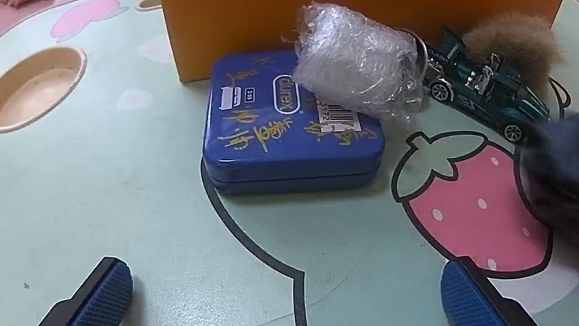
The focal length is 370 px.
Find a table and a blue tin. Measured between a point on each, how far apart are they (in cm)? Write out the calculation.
Table: pixel (110, 228), depth ≈ 12.5 cm
Blue tin: pixel (288, 121), depth ≈ 12.8 cm
Difference in the image plane ≈ 7.7 cm
Depth difference = 12.8 − 12.5 = 0.3 cm
Straight-line distance = √(difference in the image plane² + depth difference²) = √(7.7² + 0.3²) = 7.7 cm
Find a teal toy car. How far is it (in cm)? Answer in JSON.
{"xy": [483, 85], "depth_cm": 15.1}
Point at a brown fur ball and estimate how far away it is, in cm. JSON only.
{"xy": [519, 44], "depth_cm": 14.3}
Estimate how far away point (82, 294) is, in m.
0.084
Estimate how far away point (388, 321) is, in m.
0.104
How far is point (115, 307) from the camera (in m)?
0.096
